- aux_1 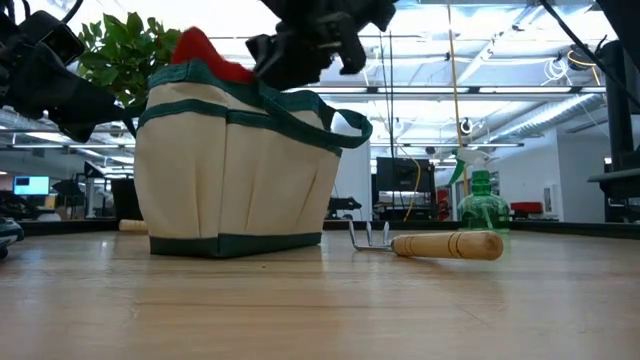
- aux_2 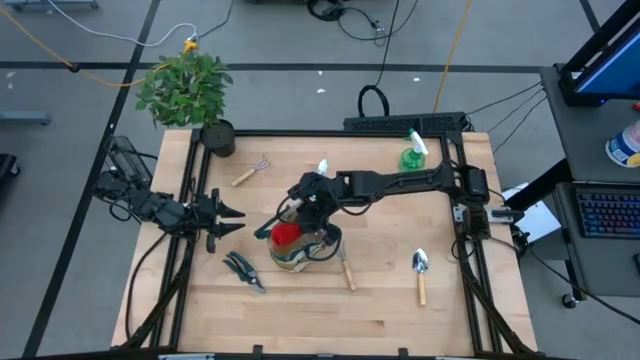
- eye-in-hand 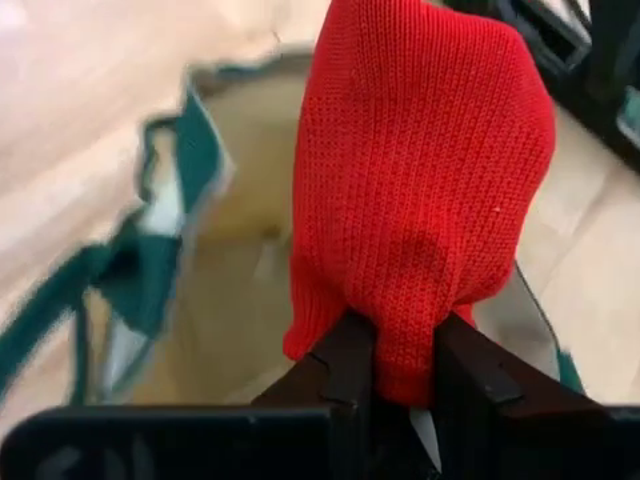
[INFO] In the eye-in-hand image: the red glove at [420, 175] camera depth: 9.3 cm
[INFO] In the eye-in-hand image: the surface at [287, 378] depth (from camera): 6.6 cm
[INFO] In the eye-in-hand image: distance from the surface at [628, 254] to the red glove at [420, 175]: 33.3 cm
